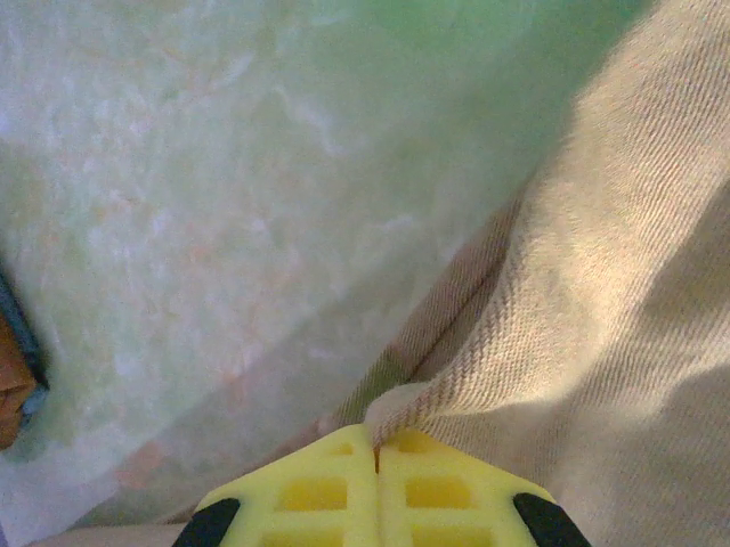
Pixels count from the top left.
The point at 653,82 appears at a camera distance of 11 cm.
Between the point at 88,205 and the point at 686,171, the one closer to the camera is the point at 686,171.
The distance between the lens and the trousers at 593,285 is 13 cm.
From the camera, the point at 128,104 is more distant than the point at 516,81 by 11 cm.
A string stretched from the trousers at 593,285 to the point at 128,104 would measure 25 cm.
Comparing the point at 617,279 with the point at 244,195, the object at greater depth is the point at 244,195.
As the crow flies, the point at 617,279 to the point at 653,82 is 5 cm.
